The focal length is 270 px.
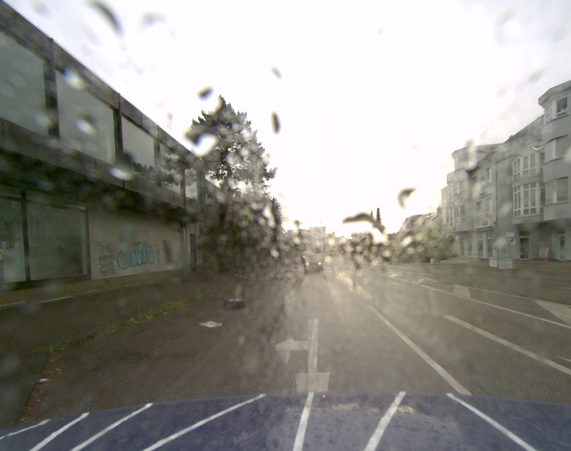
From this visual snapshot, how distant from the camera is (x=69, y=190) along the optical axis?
8.96 m

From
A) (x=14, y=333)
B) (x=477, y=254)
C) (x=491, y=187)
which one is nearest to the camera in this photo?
(x=14, y=333)

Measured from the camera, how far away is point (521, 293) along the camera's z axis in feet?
28.8

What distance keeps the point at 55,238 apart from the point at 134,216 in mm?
2936

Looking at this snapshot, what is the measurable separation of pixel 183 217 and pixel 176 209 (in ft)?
4.07

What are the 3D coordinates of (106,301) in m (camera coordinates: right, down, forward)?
(-5.79, 2.54, 9.25)

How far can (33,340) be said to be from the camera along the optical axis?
5332mm

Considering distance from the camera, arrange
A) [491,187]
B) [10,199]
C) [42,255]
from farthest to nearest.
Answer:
[491,187]
[42,255]
[10,199]

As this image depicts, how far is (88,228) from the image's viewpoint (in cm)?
1090

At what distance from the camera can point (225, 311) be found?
25.1ft

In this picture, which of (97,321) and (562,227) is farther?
(562,227)

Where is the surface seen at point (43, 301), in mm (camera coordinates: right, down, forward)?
(-7325, 2392, 8862)

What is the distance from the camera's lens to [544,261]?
19.4m

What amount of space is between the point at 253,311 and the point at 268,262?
28.4 meters

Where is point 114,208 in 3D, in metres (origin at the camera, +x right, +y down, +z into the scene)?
(-6.97, -0.61, 12.18)

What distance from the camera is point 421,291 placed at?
33.5ft

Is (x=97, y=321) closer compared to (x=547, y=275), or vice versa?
(x=97, y=321)

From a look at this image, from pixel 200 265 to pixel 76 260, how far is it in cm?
789

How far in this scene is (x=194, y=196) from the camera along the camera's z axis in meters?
18.5

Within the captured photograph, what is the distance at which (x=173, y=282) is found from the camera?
632 inches

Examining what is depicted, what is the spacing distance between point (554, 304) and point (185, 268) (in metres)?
17.6

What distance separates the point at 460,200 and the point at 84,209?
32.0 metres
